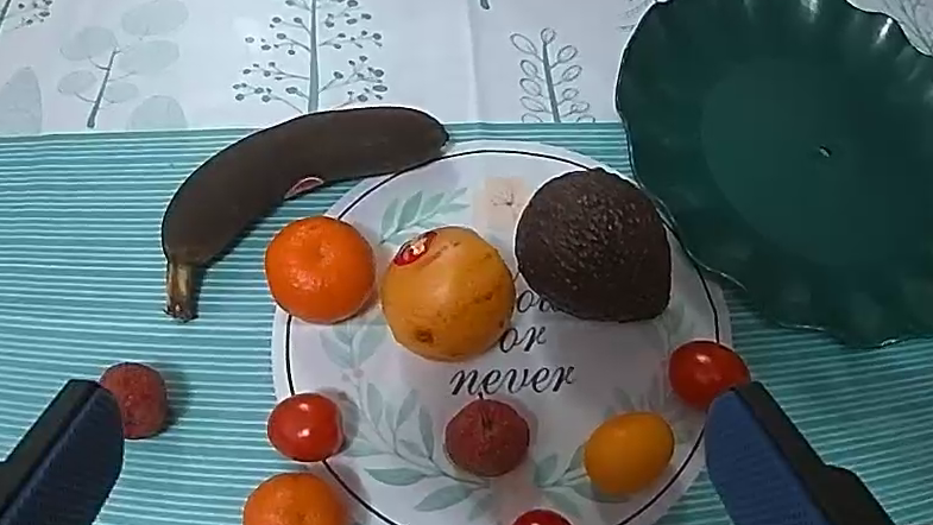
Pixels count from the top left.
Looking at a see-through print of this image from the printed side, is the dark banana @ (x=290, y=163) to the right or left of the lychee @ (x=489, y=437)?
A: right B: left
B: left
Suppose the avocado @ (x=594, y=245) and the dark banana @ (x=290, y=163) swapped positions. From the camera's view, which side of the dark banana @ (x=290, y=163) would the avocado @ (x=594, y=245) sit on, right or left?
A: right B: left
B: left
From the camera's view, to catch the lychee @ (x=489, y=437) before it topples sideways into the kumquat @ (x=630, y=455), put the support on its left or right side?
A: left B: right
B: right
With y growing downward, would a filter keeping objects whose y is greater than the y of the lychee @ (x=489, y=437) keep the dark banana @ (x=290, y=163)?
A: no B: yes
A: no
